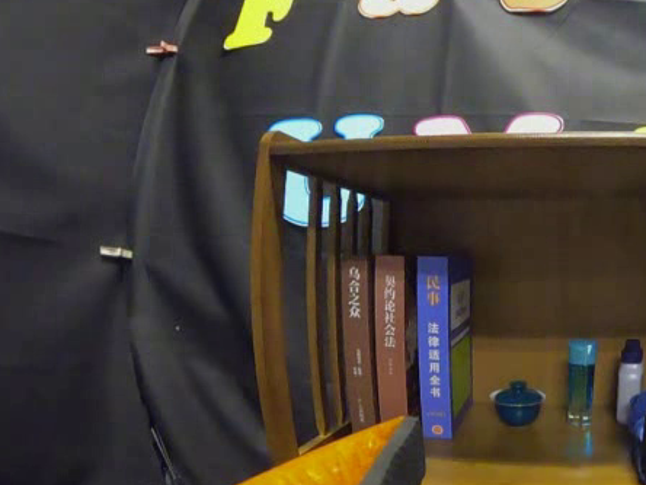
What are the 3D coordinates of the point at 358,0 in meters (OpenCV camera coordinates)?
(0.040, -0.869, 1.361)

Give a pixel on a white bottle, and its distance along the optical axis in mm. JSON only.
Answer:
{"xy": [629, 379], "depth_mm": 542}

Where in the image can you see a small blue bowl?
[518,402]

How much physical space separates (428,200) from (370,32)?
2.660 ft

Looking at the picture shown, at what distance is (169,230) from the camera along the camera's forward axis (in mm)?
1518

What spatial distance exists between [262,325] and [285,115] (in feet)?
3.445

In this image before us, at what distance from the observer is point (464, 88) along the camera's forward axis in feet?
3.807

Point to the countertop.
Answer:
[537,471]

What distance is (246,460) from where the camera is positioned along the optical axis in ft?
4.789

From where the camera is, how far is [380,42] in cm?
129.6

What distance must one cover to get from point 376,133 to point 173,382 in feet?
3.657

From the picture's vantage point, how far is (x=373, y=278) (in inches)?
23.33

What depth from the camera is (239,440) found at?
57.58 inches

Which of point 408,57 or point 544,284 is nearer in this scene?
point 544,284

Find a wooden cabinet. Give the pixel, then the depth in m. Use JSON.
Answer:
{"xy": [552, 287], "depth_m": 0.724}

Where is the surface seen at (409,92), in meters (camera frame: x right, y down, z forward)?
(0.213, -0.464, 1.228)

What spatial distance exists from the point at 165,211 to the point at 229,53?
2.049ft

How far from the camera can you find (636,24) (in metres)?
0.970

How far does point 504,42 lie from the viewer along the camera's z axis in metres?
1.134

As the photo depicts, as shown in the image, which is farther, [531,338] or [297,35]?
[297,35]

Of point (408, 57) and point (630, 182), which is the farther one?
point (408, 57)
